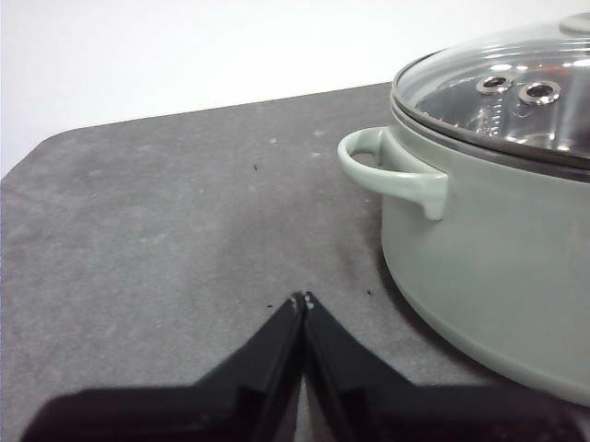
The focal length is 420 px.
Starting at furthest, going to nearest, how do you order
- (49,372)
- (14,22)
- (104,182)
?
(14,22)
(104,182)
(49,372)

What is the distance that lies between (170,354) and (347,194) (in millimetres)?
231

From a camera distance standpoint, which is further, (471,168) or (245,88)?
(245,88)

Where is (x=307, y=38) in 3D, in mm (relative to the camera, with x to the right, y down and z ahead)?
(9, -307, 702)

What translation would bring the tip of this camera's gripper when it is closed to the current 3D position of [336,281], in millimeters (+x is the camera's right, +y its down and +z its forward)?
(26, 19, 188)

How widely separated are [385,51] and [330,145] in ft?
0.971

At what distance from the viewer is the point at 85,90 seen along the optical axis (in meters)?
0.703

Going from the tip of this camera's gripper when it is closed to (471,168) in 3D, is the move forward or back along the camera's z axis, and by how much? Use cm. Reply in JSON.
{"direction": "forward", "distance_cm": 4.8}

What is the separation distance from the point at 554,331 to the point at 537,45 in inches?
8.85

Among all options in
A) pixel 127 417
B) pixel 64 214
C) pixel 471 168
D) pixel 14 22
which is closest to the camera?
pixel 127 417

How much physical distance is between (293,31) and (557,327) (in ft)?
2.091

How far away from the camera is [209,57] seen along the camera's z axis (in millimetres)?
699

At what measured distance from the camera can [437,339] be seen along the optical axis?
264 millimetres

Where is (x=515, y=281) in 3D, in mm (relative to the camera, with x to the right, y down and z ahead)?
(94, 26, 185)

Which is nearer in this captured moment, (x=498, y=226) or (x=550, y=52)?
(x=498, y=226)

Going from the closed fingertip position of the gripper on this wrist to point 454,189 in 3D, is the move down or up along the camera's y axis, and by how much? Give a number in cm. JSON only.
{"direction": "up", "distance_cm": 4.2}

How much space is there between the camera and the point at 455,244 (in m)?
0.202

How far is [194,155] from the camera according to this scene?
56.7 cm

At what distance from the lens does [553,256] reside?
0.169 meters

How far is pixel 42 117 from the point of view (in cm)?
71.6

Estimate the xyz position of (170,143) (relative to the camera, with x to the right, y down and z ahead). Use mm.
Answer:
(-194, -116, 617)

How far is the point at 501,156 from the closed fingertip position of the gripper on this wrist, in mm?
102

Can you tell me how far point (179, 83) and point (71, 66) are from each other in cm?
16.9

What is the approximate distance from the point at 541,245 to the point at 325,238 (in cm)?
21.2

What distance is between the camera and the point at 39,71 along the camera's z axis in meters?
0.679

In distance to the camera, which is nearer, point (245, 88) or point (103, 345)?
point (103, 345)

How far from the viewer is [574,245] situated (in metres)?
0.162
